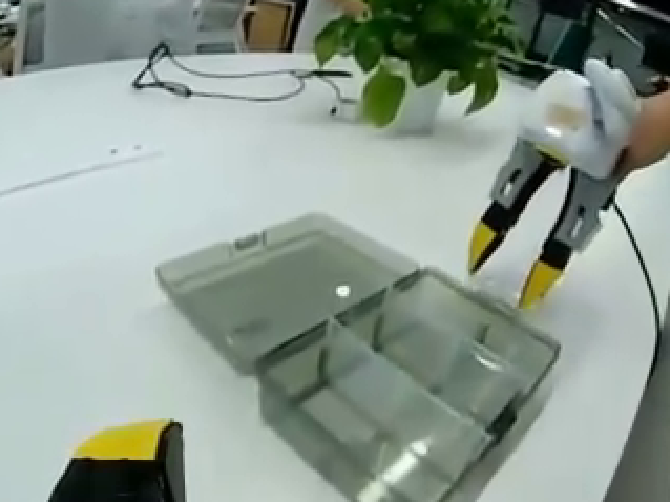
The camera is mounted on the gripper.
deeper object, the point at (626, 213) vs the point at (599, 240): the point at (626, 213)
deeper object, the potted plant at pixel (414, 45) vs the point at (148, 3): the point at (148, 3)
deeper object, the point at (448, 482) vs the point at (183, 103): the point at (183, 103)
Distance (the point at (448, 482), the potted plant at pixel (414, 45)): 629 mm
spatial distance the point at (183, 103) to the point at (626, 213): 786 mm
